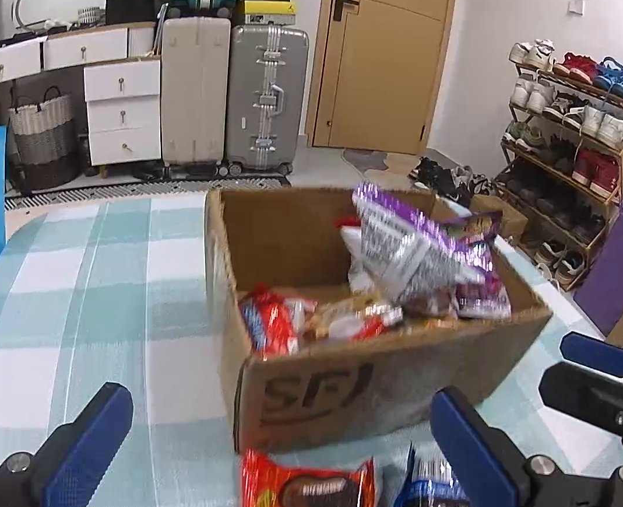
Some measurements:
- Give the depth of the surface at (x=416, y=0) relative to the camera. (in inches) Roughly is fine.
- 79 in
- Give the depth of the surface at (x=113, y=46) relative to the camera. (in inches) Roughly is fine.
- 47 in
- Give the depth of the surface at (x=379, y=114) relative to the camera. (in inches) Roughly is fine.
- 96 in
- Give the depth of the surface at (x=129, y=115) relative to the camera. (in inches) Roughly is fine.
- 56 in
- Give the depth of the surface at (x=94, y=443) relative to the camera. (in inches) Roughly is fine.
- 3 in
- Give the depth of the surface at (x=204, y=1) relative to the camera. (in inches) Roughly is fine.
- 50 in
